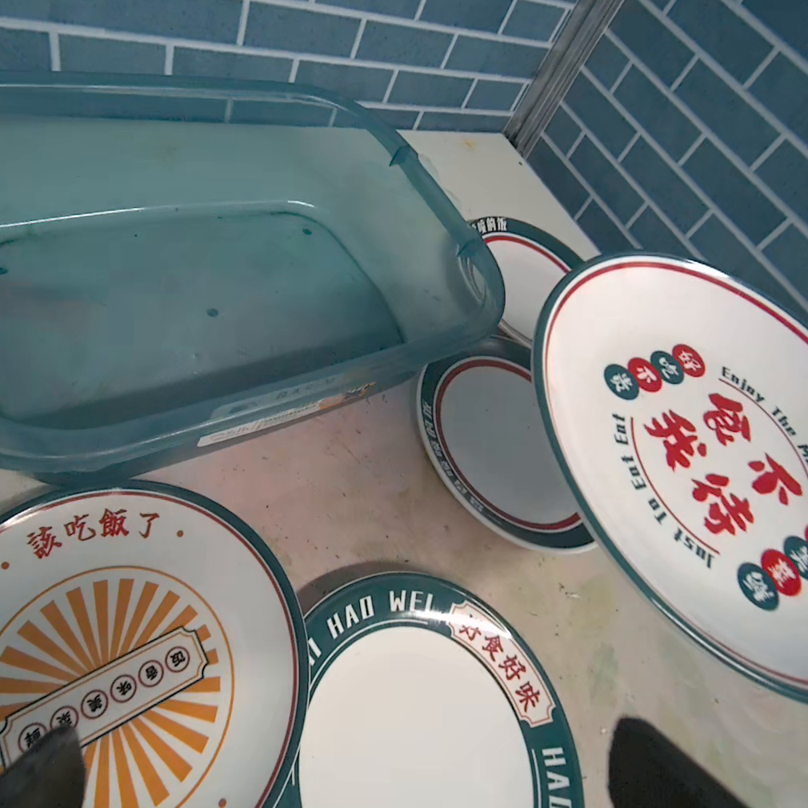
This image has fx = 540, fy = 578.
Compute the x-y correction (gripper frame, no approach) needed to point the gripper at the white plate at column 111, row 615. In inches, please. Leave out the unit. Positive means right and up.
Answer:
-4.6, -4.4
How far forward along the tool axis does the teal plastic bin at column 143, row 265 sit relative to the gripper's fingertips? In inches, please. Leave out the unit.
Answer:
12.7
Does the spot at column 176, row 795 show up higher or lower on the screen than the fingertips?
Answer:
lower
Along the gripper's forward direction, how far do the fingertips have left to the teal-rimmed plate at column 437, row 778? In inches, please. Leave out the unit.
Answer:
4.4
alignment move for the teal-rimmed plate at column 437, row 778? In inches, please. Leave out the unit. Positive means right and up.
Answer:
+1.9, -7.7
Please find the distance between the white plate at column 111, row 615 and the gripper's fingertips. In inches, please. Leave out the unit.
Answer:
8.3
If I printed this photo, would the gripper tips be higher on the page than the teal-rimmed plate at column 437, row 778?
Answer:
yes
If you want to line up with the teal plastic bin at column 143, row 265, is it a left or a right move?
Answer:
left
